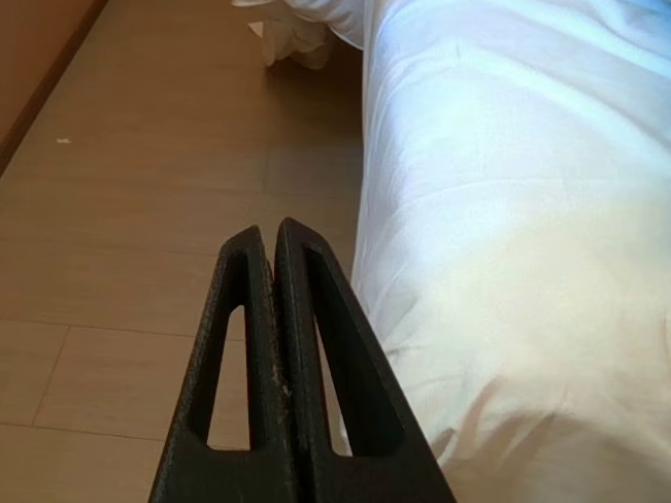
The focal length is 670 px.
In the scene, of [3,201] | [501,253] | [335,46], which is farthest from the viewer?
[335,46]

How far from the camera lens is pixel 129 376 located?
3.311ft

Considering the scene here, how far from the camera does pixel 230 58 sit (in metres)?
1.810

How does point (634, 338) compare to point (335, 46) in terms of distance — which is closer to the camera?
point (634, 338)

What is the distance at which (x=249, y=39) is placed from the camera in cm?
190.2

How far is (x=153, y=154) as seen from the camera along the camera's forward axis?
4.774 feet

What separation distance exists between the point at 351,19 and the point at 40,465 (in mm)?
917

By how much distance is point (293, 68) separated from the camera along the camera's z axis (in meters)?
1.794

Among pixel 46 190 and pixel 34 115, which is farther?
pixel 34 115

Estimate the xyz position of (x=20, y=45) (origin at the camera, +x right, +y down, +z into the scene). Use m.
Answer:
(-0.699, -0.461, 1.401)

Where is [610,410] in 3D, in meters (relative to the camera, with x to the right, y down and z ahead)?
(0.142, 0.085, 0.381)

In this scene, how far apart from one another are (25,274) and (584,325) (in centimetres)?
101.8

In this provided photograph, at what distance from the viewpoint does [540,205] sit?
0.459 m

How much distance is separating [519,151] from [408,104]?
12.5 centimetres

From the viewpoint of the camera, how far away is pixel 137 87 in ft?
5.443

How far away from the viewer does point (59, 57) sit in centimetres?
164.3

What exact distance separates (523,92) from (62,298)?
85.5 centimetres

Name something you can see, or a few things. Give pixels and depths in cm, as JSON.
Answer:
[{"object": "narrow floor strip", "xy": [128, 236], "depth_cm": 124.7}]
